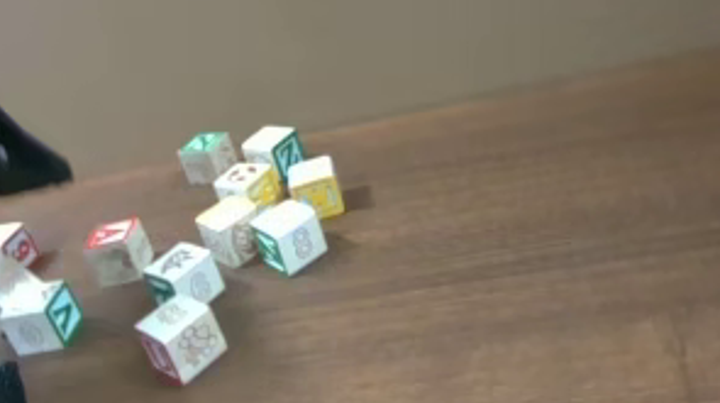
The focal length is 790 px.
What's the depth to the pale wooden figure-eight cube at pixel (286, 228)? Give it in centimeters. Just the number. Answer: 46.0
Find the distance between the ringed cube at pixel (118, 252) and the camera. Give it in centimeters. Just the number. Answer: 49.6
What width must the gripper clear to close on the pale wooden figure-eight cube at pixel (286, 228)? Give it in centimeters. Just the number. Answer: 3.9
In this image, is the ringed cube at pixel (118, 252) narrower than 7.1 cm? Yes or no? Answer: Yes
